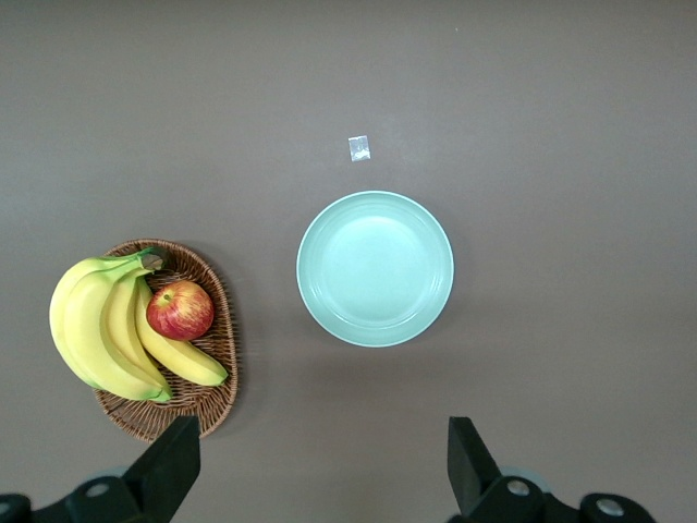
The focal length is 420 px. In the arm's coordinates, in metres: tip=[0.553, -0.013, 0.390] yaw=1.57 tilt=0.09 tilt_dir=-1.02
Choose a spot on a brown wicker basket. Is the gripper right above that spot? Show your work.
Brown wicker basket: pixel (212, 286)
Where the gripper would land: (366, 273)
Offset right in the picture ≈ -0.196 m
Offset up in the picture ≈ -0.010 m
Picture right, in the arm's axes = (cos(yaw), sin(yaw)) = (cos(1.57), sin(1.57)) = (0.001, 1.000)
Picture up, in the arm's axes = (-sin(yaw), cos(yaw)) = (-1.000, 0.001)
Move = offset right × picture right + offset up × picture up = -0.196 × (0.001, 1.000) + (-0.010) × (-1.000, 0.001) = (0.010, -0.196) m
Goal = tip + move = (0.553, -0.013) + (0.010, -0.196) = (0.563, -0.209) m
Length of the move = √(0.010² + (-0.196)²) = 0.196 m
Lined up (within 0.02 m)? 0.196 ≥ 0.02, so no
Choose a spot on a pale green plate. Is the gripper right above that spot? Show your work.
Pale green plate: pixel (376, 269)
Where the gripper would land: (366, 273)
Offset right in the picture ≈ 0.013 m
Offset up in the picture ≈ 0.005 m
Picture right, in the arm's axes = (cos(yaw), sin(yaw)) = (cos(1.57), sin(1.57)) = (0.001, 1.000)
Picture up, in the arm's axes = (-sin(yaw), cos(yaw)) = (-1.000, 0.001)
Move = offset right × picture right + offset up × picture up = 0.013 × (0.001, 1.000) + 0.005 × (-1.000, 0.001) = (-0.005, 0.013) m
Goal = tip + move = (0.553, -0.013) + (-0.005, 0.013) = (0.548, 0.000) m
Length of the move = √((-0.005)² + 0.013²) = 0.014 m
Lined up (within 0.02 m)? 0.014 < 0.02, so yes
